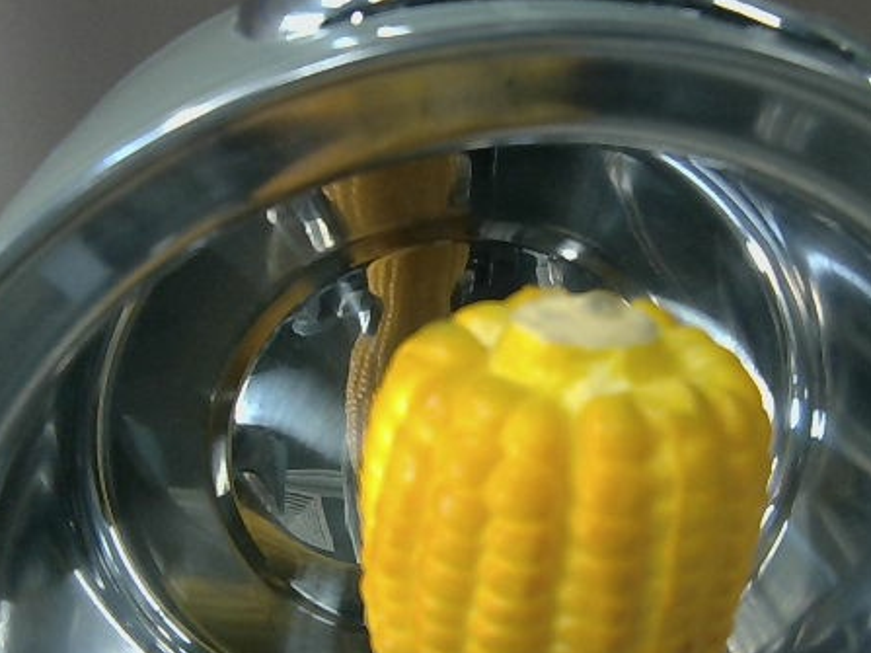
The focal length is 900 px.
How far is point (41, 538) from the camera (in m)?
0.185
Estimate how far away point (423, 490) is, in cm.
10.6
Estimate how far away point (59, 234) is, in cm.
11.9
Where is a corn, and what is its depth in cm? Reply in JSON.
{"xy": [566, 472], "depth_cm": 10.1}
